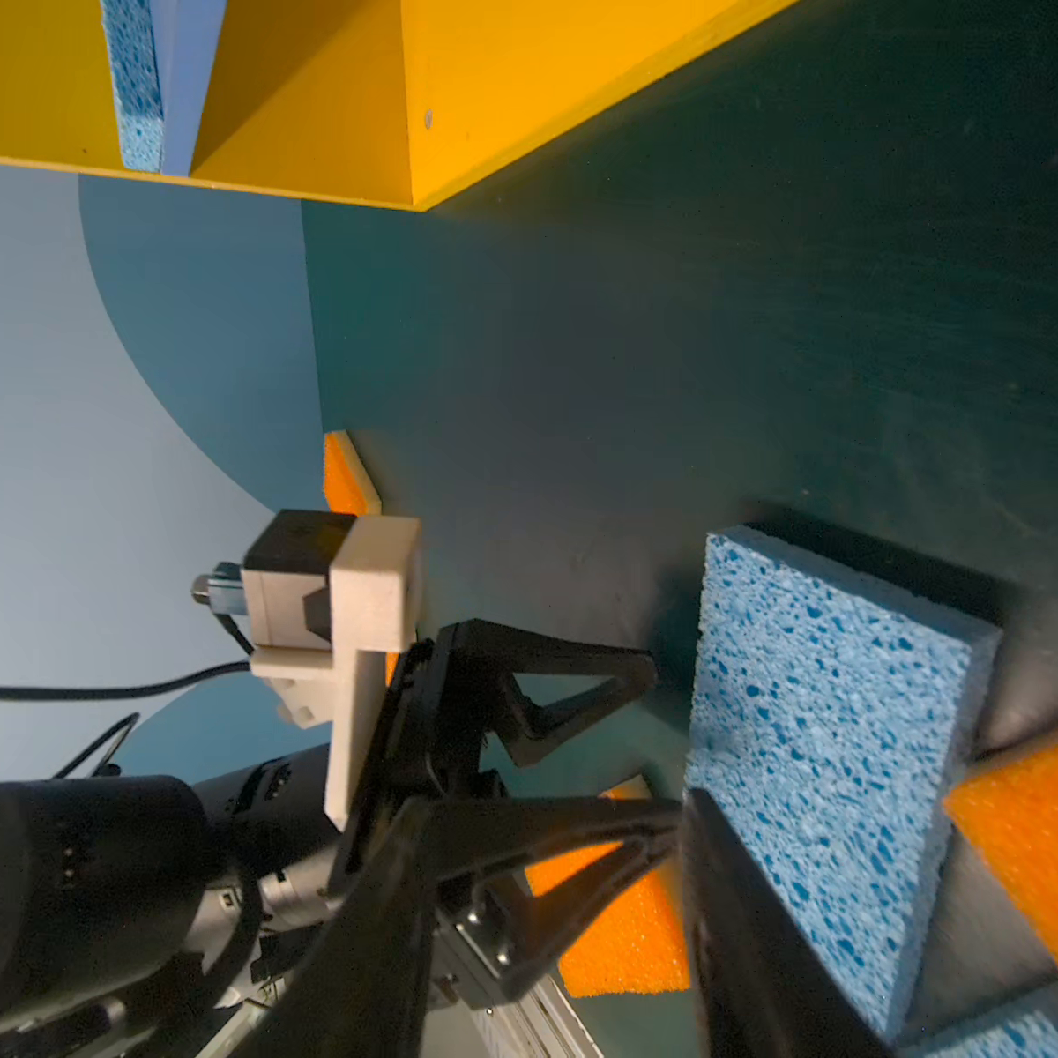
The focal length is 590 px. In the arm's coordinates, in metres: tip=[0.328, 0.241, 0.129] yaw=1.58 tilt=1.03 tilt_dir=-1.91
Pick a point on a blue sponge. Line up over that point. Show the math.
Blue sponge: pixel (843, 674)
Spot straight below the gripper: (876, 662)
Offset right in the image ≈ -0.008 m
Offset up in the image ≈ -0.007 m
Image right, in the arm's axes = (cos(yaw), sin(yaw)) = (cos(1.58), sin(1.58)) = (-0.009, 1.000)
Image up, in the arm's axes = (-sin(yaw), cos(yaw)) = (-1.000, -0.009)
Move = offset right × image right + offset up × image up = -0.008 × (-0.009, 1.000) + (-0.007) × (-1.000, -0.009) = (0.007, -0.008) m
Goal = tip + move = (0.328, 0.241) + (0.007, -0.008) = (0.335, 0.233) m
Length of the move = √(0.007² + (-0.008)²) = 0.011 m
Lined up already (within 0.02 m)? 0.011 < 0.02, so yes
